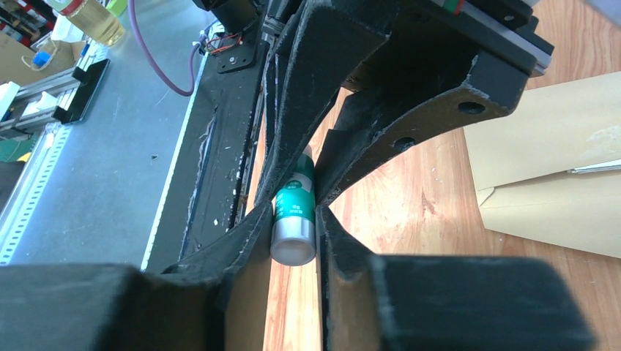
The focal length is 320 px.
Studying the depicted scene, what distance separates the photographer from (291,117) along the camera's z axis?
0.392ft

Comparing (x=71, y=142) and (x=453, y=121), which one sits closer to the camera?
(x=453, y=121)

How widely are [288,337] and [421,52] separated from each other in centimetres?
27.7

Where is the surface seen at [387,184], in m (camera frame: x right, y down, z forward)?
(0.079, 0.011, 0.313)

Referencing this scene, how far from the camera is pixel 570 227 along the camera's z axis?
9.22 inches

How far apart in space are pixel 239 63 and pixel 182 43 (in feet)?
0.640

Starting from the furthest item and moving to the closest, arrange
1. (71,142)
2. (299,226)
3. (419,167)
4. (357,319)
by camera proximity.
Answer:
1. (71,142)
2. (419,167)
3. (299,226)
4. (357,319)

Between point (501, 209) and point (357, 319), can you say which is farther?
point (501, 209)

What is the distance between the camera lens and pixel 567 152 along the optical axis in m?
0.255

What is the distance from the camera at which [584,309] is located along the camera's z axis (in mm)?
215

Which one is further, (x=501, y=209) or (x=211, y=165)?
(x=211, y=165)

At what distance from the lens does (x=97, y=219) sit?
1.602ft

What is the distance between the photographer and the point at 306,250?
12.7cm

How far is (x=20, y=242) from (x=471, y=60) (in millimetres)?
749

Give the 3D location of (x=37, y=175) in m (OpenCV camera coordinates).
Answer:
(-0.551, 0.003, 0.635)

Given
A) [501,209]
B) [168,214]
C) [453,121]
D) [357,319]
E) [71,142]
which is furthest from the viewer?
[71,142]

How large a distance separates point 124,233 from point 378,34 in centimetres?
47.9

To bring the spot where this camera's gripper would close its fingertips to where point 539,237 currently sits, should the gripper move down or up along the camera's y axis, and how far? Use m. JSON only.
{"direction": "down", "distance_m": 0.031}

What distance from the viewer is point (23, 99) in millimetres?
801

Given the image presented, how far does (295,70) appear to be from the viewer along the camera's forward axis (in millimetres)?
101

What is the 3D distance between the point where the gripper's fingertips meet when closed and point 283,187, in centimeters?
1.3

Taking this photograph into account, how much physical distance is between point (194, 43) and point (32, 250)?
456 mm

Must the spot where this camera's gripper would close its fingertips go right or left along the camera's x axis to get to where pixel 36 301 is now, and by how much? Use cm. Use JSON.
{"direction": "left", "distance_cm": 2.1}

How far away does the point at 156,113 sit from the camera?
53.9 cm

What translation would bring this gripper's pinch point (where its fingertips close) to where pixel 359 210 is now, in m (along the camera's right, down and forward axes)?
(0.058, 0.019, 0.165)

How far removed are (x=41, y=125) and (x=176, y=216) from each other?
21.85 inches

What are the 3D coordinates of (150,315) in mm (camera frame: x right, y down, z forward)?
(-21, 19, 41)
